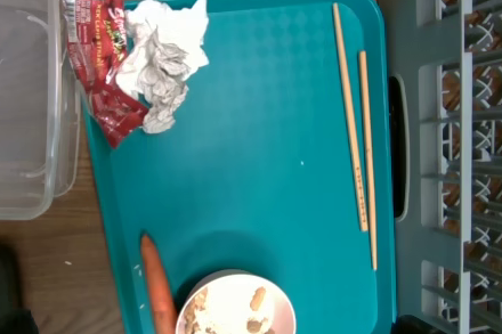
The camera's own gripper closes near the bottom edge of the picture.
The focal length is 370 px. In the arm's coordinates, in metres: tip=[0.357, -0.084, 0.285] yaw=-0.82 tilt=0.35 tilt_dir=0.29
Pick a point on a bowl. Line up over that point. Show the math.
Bowl: pixel (232, 278)
Spot straight below the gripper: (168, 190)
Error right in the picture ≈ 0.065 m
Error up in the picture ≈ -0.093 m
Picture right, in the arm's axes = (cos(yaw), sin(yaw)) = (cos(-0.82), sin(-0.82)) = (0.682, -0.731)
Picture up, in the arm's axes = (-sin(yaw), cos(yaw)) = (0.731, 0.682)
Move = error right · picture right + error up · picture up = 0.065 · (0.682, -0.731) + (-0.093) · (0.731, 0.682) = (-0.024, -0.111) m
New position = tip + move = (0.357, -0.084) + (-0.024, -0.111) = (0.333, -0.195) m
Distance to move = √((-0.024)² + (-0.111)²) = 0.114 m
Lined up already (within 0.02 m)? 0.114 ≥ 0.02, so no
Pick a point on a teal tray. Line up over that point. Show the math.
Teal tray: pixel (232, 185)
Spot straight below the gripper: (168, 190)
Error right in the picture ≈ 0.066 m
Error up in the picture ≈ 0.005 m
Picture right, in the arm's axes = (cos(yaw), sin(yaw)) = (cos(-0.82), sin(-0.82)) = (0.682, -0.731)
Picture up, in the arm's axes = (-sin(yaw), cos(yaw)) = (0.731, 0.682)
Move = error right · picture right + error up · picture up = 0.066 · (0.682, -0.731) + 0.005 · (0.731, 0.682) = (0.049, -0.045) m
New position = tip + move = (0.357, -0.084) + (0.049, -0.045) = (0.406, -0.129) m
Distance to move = √(0.049² + (-0.045)²) = 0.067 m
Lined up already (within 0.02 m)? 0.067 ≥ 0.02, so no
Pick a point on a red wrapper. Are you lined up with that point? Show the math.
Red wrapper: pixel (92, 9)
Spot straight below the gripper: (168, 190)
Error right in the picture ≈ -0.062 m
Error up in the picture ≈ 0.158 m
Picture right, in the arm's axes = (cos(yaw), sin(yaw)) = (cos(-0.82), sin(-0.82)) = (0.682, -0.731)
Picture up, in the arm's axes = (-sin(yaw), cos(yaw)) = (0.731, 0.682)
Move = error right · picture right + error up · picture up = -0.062 · (0.682, -0.731) + 0.158 · (0.731, 0.682) = (0.073, 0.153) m
New position = tip + move = (0.357, -0.084) + (0.073, 0.153) = (0.430, 0.069) m
Distance to move = √(0.073² + 0.153²) = 0.170 m
Lined up (within 0.02 m)? 0.170 ≥ 0.02, so no
